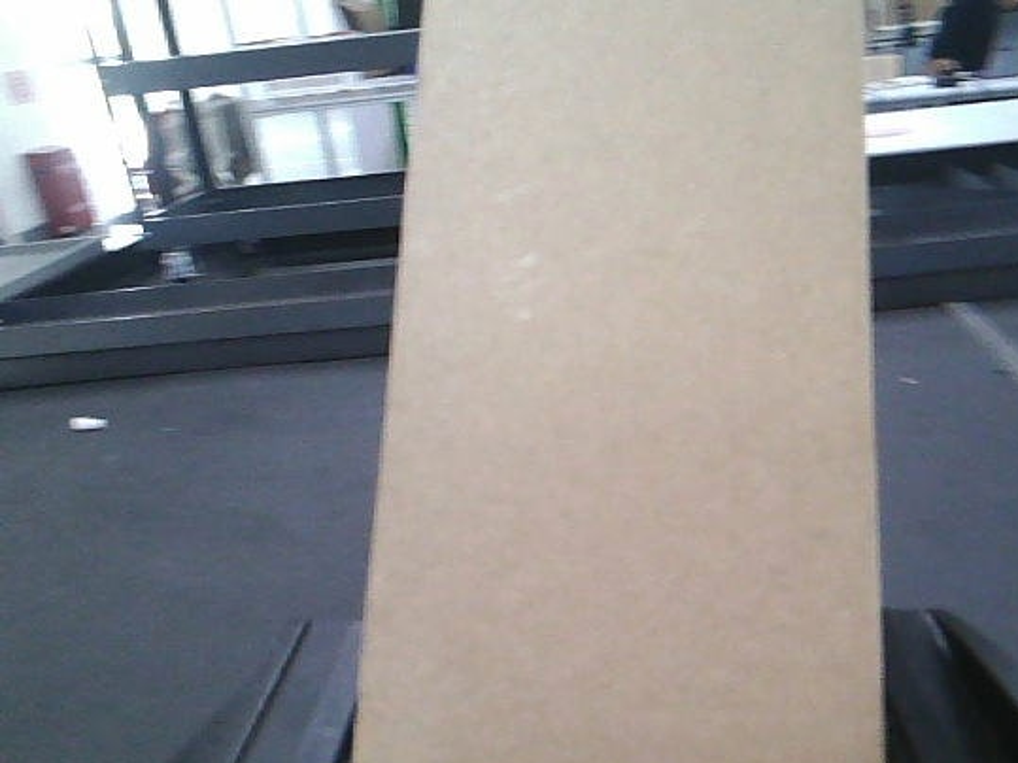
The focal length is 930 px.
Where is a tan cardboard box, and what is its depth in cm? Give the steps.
Location: (624, 378)
Opposite edges: (382, 453), (875, 453)
Size in pixels = 875 - 382 = 493 px
Physical size ≈ 4.9 cm
Distance = focal length * physical size / size in pixels = 930 * 4.9 / 493 = 9.2 cm
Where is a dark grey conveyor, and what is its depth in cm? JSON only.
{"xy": [189, 510], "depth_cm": 82.9}
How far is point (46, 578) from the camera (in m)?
0.756
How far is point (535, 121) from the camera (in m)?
0.097
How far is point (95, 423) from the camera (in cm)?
102.4
